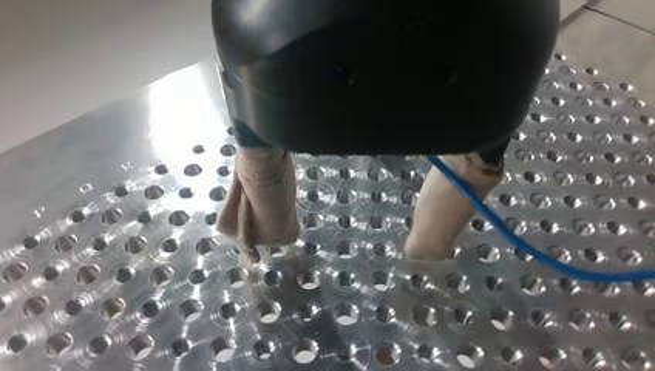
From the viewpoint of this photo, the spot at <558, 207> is 0.205 metres away.
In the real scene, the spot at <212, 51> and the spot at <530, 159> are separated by 0.190 metres, point to point.
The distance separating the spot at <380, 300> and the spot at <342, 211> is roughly 0.045 metres.
